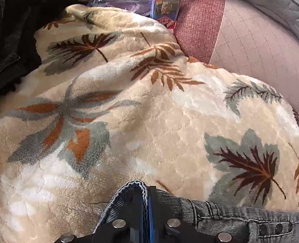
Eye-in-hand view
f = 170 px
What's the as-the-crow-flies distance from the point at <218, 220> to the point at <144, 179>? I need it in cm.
About 8.0 cm apart.
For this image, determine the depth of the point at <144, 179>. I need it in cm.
That's 15.3 cm.
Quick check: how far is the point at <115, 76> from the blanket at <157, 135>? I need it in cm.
9.9 cm or so.
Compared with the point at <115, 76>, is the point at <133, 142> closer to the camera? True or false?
True.
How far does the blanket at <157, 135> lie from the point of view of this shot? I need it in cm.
Approximately 18.7 cm.
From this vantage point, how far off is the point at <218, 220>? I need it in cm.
Looks like 11.6 cm.
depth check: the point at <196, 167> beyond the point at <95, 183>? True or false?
True.
